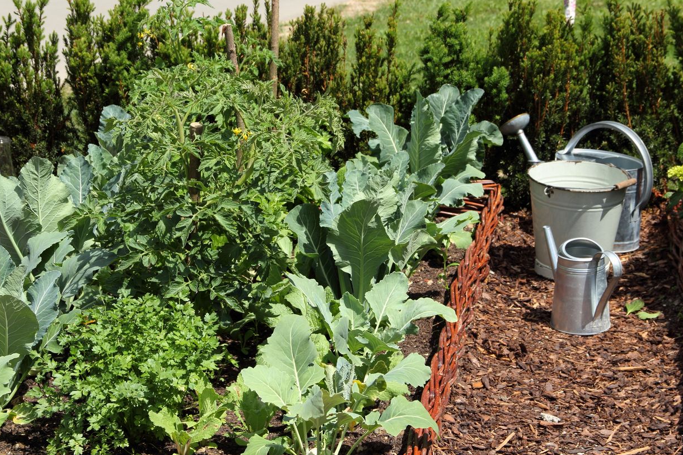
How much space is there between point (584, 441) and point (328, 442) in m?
1.29

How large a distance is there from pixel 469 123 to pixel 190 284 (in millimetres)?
2552

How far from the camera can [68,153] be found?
5216 mm

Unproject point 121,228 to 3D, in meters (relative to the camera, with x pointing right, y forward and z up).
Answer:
(-0.97, 3.24, 0.00)

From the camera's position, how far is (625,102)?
538 cm

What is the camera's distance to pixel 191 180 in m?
3.04

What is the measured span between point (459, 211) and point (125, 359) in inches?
113

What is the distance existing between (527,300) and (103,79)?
3.21m

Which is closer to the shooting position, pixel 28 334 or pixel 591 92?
pixel 28 334

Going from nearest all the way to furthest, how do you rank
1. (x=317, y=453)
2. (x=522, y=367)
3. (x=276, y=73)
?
1. (x=317, y=453)
2. (x=522, y=367)
3. (x=276, y=73)

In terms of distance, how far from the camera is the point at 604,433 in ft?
11.1

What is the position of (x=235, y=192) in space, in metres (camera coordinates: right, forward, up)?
(-0.45, 3.15, 0.15)

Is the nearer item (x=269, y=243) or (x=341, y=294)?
(x=269, y=243)

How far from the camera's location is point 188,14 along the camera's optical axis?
390 cm

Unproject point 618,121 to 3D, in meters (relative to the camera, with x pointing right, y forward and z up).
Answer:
(2.05, 5.45, 0.79)

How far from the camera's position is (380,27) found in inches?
417

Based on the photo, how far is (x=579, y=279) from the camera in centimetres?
403

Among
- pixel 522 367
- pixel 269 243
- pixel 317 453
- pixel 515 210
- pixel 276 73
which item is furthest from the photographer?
pixel 515 210

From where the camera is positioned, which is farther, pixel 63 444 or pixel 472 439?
pixel 472 439

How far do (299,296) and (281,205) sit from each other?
0.45m

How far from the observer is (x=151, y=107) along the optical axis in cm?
309

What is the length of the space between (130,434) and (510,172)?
11.4ft

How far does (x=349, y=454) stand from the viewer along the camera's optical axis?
2635 mm
